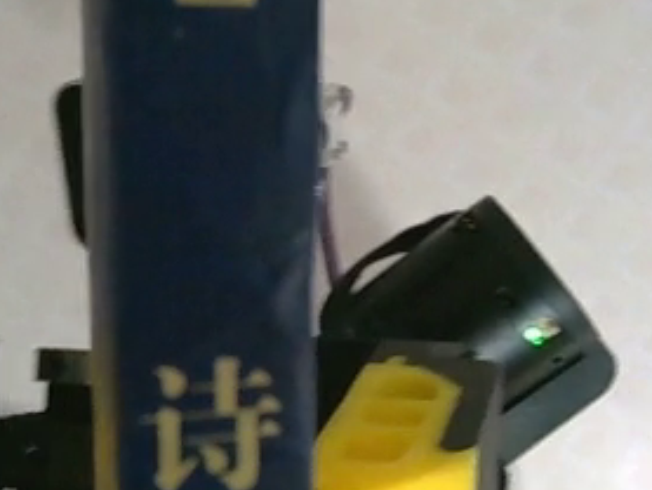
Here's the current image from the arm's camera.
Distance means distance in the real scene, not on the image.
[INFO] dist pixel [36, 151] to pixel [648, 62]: 48.9 centimetres
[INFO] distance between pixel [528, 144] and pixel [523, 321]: 50.6 centimetres
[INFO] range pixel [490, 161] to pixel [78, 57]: 33.9 centimetres
